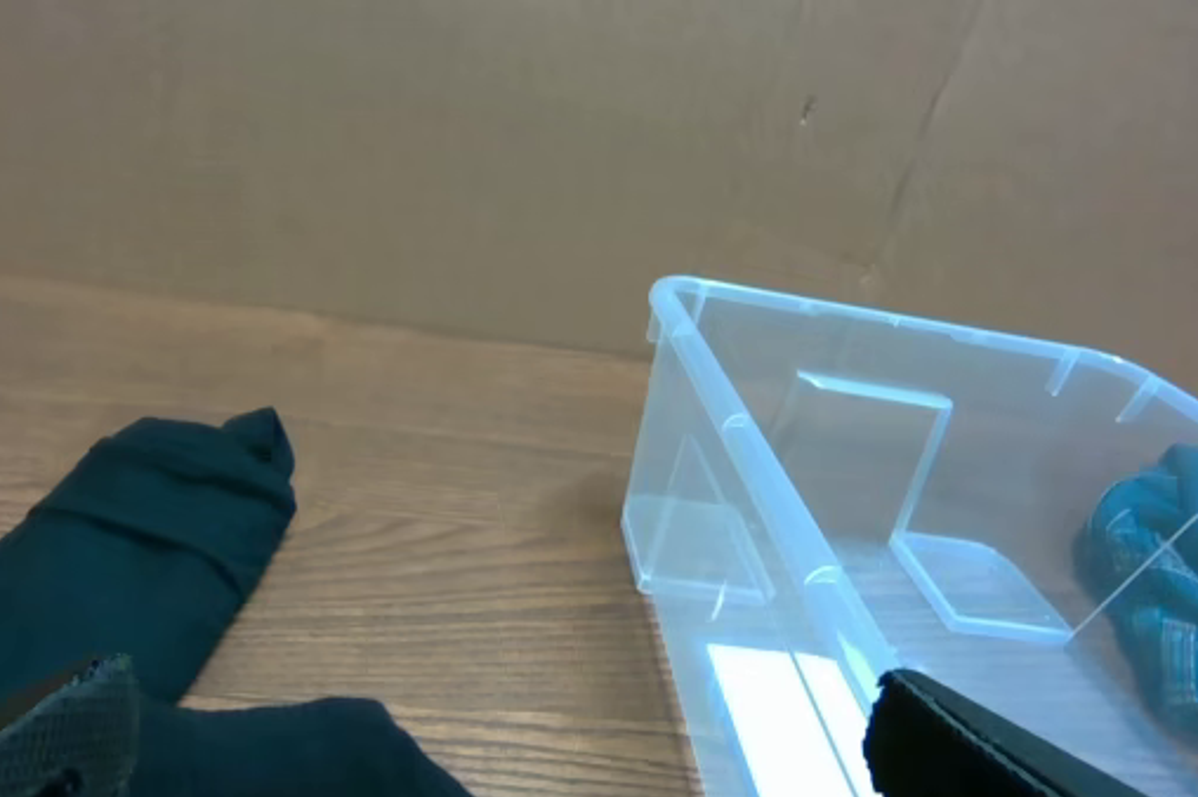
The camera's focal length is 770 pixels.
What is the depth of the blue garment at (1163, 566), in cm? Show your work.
Physical size ≈ 12.8 cm
Endpoints: (1163, 458), (1163, 718)
Size in the image = 718 - 458 = 260 px
Depth = focal length * physical size / size in the image = 770 * 12.8 / 260 = 37.9 cm
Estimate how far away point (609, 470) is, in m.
0.481
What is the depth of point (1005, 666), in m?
0.386
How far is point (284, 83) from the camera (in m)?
0.530
